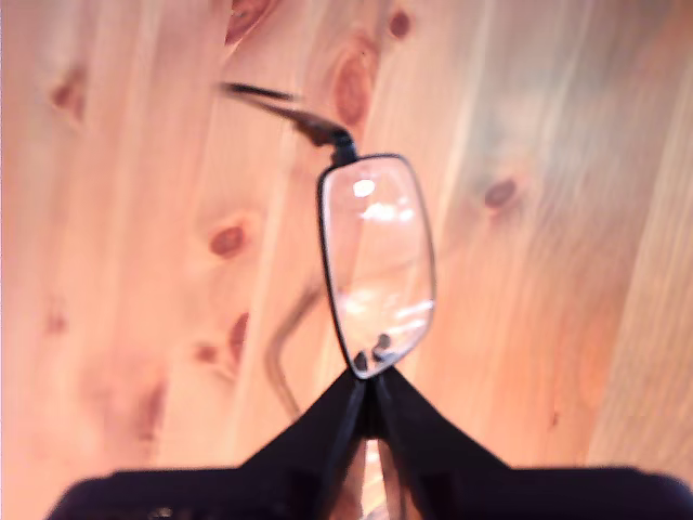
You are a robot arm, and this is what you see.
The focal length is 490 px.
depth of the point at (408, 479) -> roughly 82 millimeters
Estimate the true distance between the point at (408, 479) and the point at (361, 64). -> roughly 232 millimeters
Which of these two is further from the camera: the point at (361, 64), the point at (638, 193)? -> the point at (361, 64)
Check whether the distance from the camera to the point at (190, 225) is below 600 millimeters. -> yes
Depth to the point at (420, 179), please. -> roughly 257 millimeters
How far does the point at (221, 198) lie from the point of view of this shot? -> roughly 308 millimeters
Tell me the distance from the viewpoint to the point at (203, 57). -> roughly 304 millimeters
